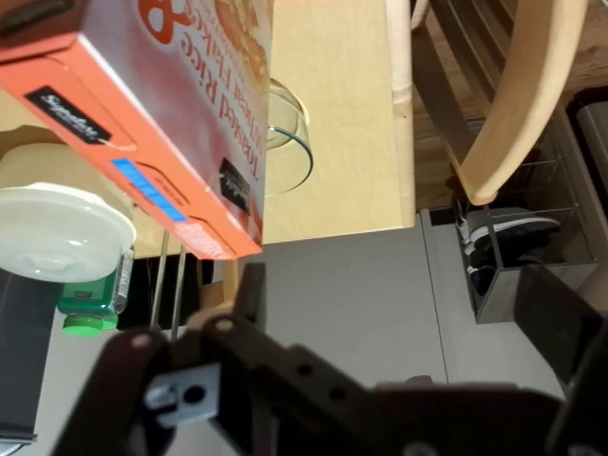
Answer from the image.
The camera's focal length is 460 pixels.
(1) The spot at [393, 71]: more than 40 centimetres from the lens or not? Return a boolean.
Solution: True
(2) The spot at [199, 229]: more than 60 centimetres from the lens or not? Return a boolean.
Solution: False
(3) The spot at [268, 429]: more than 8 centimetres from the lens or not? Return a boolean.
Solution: True
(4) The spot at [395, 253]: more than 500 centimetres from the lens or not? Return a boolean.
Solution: False
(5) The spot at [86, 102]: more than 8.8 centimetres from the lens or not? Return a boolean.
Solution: True
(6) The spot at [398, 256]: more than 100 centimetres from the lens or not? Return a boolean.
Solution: True
